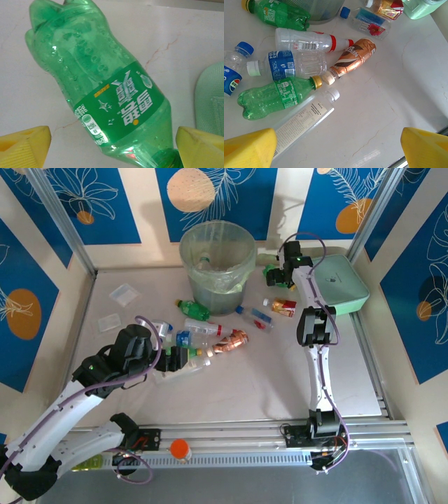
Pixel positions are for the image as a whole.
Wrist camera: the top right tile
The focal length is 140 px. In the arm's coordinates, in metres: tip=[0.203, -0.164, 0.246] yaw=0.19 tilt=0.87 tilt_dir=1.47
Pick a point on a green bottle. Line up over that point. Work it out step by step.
Green bottle: at (273, 96)
Spot straight below the gripper: (303, 137)
Offset right in the image ≈ -0.067 m
Offset up in the image ≈ 0.070 m
Image right, in the arm's axes = (cos(yaw), sin(yaw)) = (cos(0.19), sin(0.19)) = (0.982, 0.189)
Image up, in the arm's axes = (-sin(yaw), cos(yaw)) = (-0.189, 0.982)
Move = offset right × image right + offset up × image up = -0.067 × (0.982, 0.189) + 0.070 × (-0.189, 0.982) = (-0.079, 0.056) m
New position = tip + move = (0.203, -0.164) + (-0.079, 0.056) = (0.124, -0.108) m
Distance to move = √((-0.079)² + 0.056²) = 0.097 m
Already lined up (within 0.02 m)? 0.097 ≥ 0.02, so no
